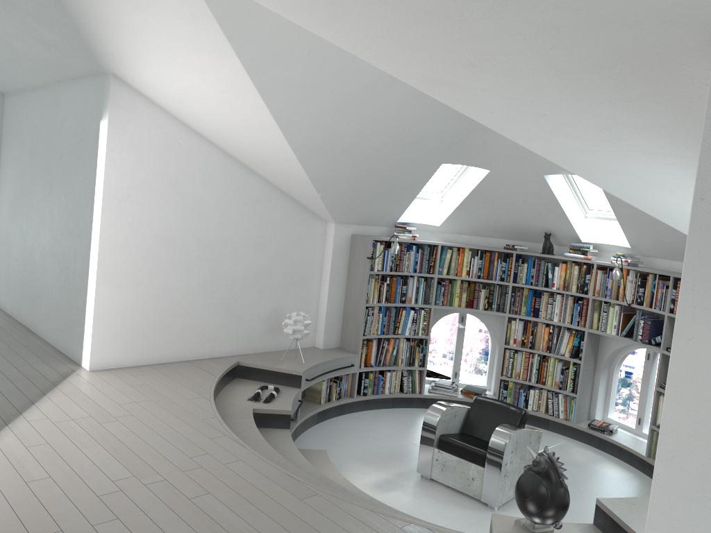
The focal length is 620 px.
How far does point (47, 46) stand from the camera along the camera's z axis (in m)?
5.29

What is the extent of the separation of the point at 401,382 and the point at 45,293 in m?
4.12

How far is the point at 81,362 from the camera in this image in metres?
5.57

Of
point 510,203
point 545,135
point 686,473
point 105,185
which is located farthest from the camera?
point 510,203

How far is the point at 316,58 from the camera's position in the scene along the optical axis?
4.24 metres

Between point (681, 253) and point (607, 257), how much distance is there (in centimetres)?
98

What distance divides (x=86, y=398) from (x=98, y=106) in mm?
2520

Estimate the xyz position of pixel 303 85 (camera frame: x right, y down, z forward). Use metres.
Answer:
(-0.38, -1.18, 4.47)

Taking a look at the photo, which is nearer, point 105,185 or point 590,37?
point 590,37

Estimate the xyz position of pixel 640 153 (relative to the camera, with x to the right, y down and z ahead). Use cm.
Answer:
(146, -49, 315)

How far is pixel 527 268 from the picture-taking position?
7412 mm

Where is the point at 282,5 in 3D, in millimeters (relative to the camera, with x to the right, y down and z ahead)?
(-381, -1261, 3205)

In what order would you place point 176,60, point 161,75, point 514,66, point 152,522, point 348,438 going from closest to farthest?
point 514,66 → point 152,522 → point 176,60 → point 161,75 → point 348,438

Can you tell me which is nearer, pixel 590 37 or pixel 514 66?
pixel 590 37

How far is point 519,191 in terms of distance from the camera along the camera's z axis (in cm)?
682

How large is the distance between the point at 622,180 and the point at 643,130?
578 millimetres

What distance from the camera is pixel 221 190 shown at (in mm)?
6138

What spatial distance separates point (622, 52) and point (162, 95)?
13.0 ft

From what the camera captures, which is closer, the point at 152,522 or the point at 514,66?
the point at 514,66

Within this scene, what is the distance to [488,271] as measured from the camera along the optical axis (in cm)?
757

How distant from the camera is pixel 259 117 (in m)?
4.86

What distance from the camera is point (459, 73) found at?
3.13 m

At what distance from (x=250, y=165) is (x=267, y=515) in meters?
3.75
